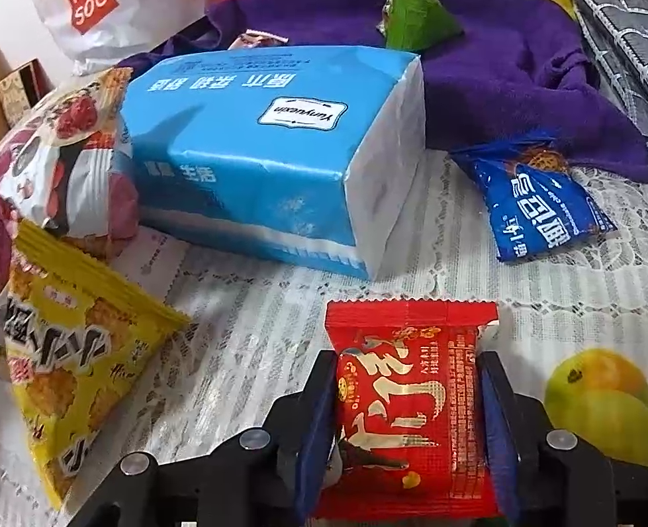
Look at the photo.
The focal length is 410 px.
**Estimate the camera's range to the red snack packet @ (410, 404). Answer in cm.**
9.6

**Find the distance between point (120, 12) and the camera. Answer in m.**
0.359

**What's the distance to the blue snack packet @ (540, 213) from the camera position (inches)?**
5.3

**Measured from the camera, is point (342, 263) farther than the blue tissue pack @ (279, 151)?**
yes

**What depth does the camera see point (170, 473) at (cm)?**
7.4

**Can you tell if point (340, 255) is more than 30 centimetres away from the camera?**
no

